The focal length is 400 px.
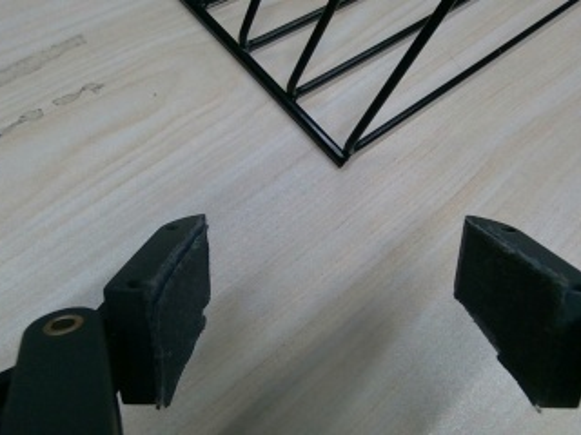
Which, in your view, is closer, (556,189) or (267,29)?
(556,189)

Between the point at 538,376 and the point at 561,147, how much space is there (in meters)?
0.124

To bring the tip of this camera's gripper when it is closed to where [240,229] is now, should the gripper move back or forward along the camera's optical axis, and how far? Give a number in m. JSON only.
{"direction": "forward", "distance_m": 0.020}

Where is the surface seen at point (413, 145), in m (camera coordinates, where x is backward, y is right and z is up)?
(-0.154, 0.048, 0.028)

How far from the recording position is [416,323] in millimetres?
125

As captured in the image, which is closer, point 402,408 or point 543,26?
point 402,408

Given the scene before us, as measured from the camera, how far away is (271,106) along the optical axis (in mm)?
156

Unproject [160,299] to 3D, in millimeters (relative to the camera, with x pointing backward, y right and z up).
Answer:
(-68, -22, -14)

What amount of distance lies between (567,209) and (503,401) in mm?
78

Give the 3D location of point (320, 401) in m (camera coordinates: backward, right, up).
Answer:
(-0.113, 0.009, -0.053)

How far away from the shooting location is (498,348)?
3.30 inches

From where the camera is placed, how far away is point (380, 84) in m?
0.166

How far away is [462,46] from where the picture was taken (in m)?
0.179

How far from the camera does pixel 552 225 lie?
0.143 m

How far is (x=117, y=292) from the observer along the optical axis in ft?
0.218

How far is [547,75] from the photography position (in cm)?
17.6

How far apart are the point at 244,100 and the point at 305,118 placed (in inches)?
1.02

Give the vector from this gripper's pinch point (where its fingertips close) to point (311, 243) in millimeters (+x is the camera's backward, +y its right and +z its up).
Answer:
(-20, -5, -1)

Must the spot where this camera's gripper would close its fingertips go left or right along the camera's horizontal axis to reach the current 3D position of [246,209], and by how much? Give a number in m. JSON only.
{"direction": "left", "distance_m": 0.028}

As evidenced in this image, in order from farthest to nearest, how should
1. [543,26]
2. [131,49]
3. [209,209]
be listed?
[543,26] > [131,49] > [209,209]

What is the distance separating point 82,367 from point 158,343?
1.4 centimetres

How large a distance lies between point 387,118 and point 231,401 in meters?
0.117

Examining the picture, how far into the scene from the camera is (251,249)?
5.15 inches

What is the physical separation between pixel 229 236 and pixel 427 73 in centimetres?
11.3

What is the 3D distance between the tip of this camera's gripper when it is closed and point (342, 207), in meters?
0.029

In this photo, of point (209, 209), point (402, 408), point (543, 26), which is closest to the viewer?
point (402, 408)
